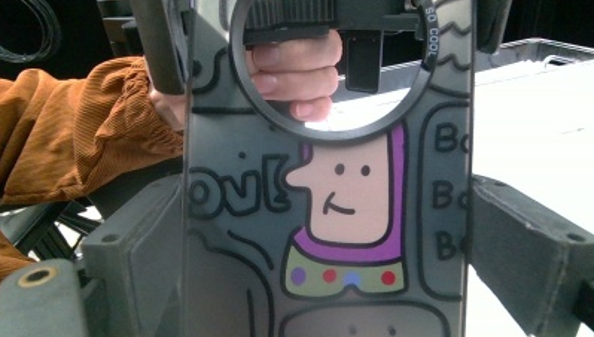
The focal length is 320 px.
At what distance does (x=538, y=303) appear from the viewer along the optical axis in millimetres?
65

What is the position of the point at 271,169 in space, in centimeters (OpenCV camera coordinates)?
(-0.6, 0.0, 7.6)

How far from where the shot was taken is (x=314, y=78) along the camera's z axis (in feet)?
0.551

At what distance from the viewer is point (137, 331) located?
64 millimetres

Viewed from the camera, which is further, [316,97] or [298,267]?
[316,97]

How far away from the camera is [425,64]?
7.7 cm

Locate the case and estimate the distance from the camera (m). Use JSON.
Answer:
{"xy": [337, 215], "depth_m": 0.076}

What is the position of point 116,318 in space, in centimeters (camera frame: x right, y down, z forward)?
(-3.5, 3.0, 6.3)

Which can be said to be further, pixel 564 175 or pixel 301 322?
pixel 564 175

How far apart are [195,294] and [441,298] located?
0.059 metres

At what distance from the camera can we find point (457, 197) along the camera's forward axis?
0.077m

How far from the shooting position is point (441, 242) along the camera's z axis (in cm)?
7.7

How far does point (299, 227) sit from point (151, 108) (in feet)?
0.719

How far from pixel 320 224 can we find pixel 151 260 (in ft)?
0.125

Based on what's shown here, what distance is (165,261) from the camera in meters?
0.076

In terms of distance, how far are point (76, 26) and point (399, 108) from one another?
3.507 feet

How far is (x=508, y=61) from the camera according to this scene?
1.218ft

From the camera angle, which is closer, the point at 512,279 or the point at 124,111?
the point at 512,279
